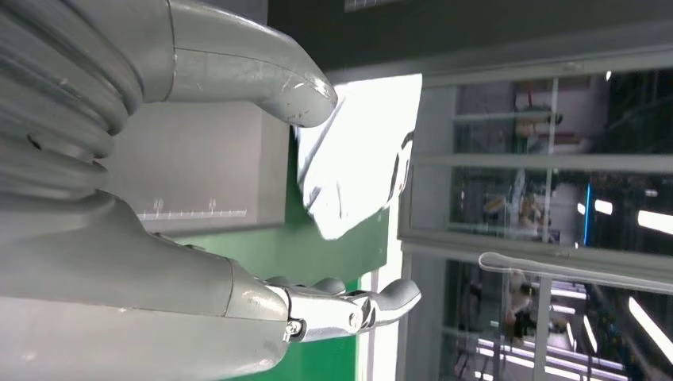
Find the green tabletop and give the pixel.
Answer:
[309, 250]

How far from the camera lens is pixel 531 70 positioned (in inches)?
82.19
